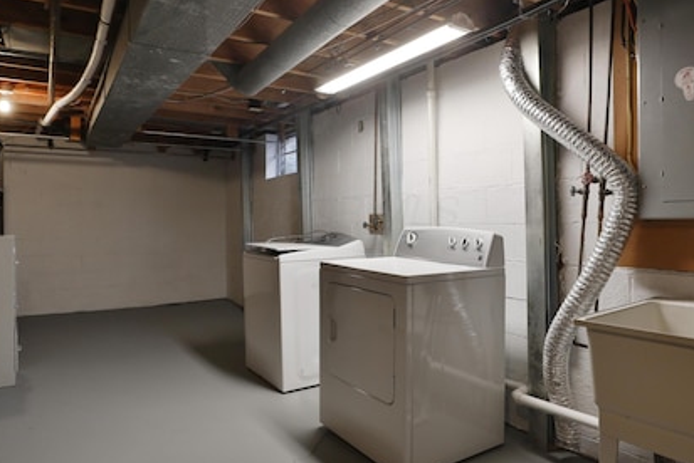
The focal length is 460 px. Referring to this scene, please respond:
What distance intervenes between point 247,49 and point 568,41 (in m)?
2.11

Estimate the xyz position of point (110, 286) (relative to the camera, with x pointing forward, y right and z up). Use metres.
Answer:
(6.23, -3.20, -0.72)

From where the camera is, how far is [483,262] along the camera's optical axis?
2.36m

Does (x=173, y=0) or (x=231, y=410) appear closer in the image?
(x=173, y=0)

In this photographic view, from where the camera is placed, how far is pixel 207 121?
17.8 ft

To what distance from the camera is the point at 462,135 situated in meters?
2.84

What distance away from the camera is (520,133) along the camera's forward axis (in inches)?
97.9

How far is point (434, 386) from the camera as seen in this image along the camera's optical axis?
218cm

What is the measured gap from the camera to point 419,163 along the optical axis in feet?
10.6

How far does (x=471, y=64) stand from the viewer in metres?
2.77

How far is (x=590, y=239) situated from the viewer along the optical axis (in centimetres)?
220

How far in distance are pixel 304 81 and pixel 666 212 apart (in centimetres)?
284

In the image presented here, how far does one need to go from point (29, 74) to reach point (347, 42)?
2738 millimetres

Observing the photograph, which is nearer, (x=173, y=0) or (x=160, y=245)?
(x=173, y=0)

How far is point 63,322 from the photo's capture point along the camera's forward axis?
543 cm

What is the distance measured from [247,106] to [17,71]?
6.42 feet

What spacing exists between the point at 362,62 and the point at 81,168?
4867 mm

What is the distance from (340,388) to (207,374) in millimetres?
1519

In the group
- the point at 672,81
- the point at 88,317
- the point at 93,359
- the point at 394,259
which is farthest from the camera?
the point at 88,317

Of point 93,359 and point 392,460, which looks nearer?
point 392,460

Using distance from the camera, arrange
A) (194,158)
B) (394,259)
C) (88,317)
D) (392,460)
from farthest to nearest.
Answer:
(194,158)
(88,317)
(394,259)
(392,460)

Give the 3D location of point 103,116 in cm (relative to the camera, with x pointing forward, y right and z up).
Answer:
(385, -207, 98)

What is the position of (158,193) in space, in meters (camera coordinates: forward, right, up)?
(6.50, -2.68, 0.55)
